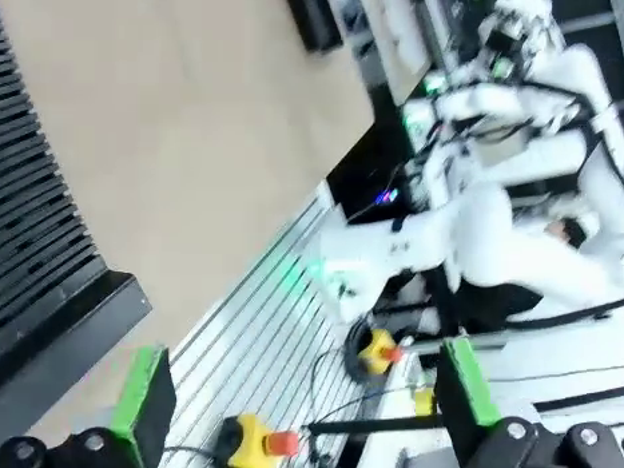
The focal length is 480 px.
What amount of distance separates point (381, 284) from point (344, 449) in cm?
37.9

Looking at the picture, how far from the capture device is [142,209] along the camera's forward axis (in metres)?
0.398

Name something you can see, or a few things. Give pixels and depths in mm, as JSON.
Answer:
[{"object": "tabletop", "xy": [203, 91], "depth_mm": 506}]

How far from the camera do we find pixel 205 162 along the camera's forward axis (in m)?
0.491

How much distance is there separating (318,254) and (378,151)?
115.2 cm

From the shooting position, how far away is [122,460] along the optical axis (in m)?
0.090

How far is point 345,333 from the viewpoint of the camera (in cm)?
105.2

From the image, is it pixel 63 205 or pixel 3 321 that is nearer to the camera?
pixel 3 321

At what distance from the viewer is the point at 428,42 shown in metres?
2.867

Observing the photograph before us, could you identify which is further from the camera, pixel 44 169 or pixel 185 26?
pixel 185 26

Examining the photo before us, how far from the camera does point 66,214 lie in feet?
0.980

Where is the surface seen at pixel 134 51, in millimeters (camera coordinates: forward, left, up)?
(414, 168, 171)

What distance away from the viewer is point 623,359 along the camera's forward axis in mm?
2847

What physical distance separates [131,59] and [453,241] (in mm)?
700

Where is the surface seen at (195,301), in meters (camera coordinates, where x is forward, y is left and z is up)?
(0.438, 0.107, -0.063)

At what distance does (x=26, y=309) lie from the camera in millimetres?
257

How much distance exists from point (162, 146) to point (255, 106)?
0.202 meters
